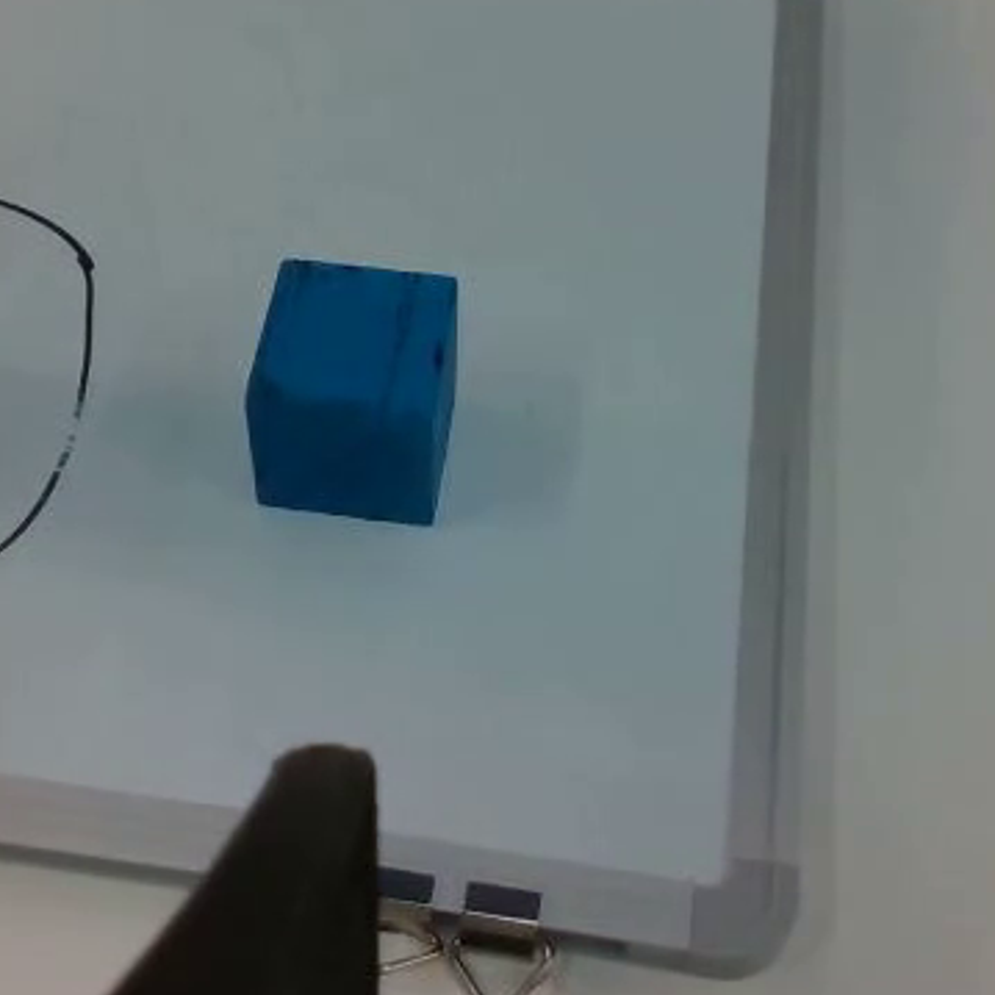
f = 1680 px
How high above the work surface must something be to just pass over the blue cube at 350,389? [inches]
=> 2 in
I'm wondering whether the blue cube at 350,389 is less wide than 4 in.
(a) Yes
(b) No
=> a
